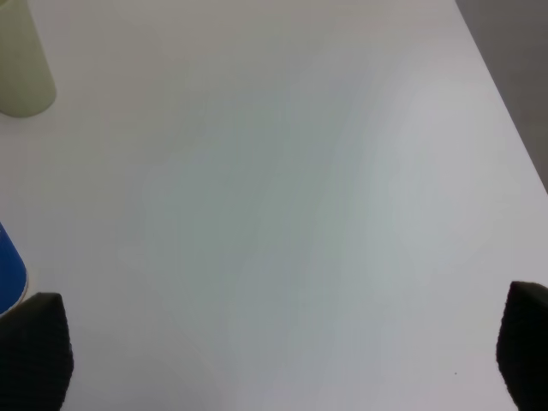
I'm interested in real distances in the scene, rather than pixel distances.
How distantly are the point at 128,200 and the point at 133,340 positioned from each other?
0.375 feet

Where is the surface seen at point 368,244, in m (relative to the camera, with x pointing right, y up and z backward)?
(0.070, -0.026, -0.373)

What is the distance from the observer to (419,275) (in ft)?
1.18

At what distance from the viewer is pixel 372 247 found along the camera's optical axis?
372 millimetres

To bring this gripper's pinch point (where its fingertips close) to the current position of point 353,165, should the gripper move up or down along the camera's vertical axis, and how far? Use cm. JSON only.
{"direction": "up", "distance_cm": 6.6}

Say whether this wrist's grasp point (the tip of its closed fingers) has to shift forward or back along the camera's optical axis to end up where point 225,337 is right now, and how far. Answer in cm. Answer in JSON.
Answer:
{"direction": "forward", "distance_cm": 20.9}

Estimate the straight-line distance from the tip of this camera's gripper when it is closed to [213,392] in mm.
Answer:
208

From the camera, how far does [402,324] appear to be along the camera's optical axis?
336mm

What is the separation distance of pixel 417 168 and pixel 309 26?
0.21m

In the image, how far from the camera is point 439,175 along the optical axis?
41.5 cm

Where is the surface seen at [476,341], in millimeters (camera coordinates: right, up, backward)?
(129, -84, -330)

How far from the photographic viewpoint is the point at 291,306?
0.34 meters

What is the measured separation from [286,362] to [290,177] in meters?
0.15

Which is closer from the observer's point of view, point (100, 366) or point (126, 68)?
point (100, 366)

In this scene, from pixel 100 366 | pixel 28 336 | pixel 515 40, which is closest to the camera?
pixel 28 336

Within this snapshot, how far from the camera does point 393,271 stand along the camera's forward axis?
360 millimetres

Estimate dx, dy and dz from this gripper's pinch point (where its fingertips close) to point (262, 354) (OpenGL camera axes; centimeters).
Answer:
(-1.1, -6.0, -20.3)

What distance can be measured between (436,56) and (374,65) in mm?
63

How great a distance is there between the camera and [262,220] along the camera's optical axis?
15.16 inches

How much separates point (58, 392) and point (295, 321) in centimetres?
23.4

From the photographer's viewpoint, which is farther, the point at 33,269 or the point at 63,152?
the point at 63,152

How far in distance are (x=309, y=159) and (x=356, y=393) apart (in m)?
0.19

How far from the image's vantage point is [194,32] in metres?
0.53

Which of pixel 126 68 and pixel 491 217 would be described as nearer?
pixel 491 217

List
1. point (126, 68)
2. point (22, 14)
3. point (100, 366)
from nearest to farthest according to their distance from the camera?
1. point (100, 366)
2. point (22, 14)
3. point (126, 68)

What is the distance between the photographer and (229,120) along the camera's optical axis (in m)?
0.45

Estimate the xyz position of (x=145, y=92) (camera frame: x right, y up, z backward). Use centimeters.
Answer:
(-11.5, 10.6, -47.3)
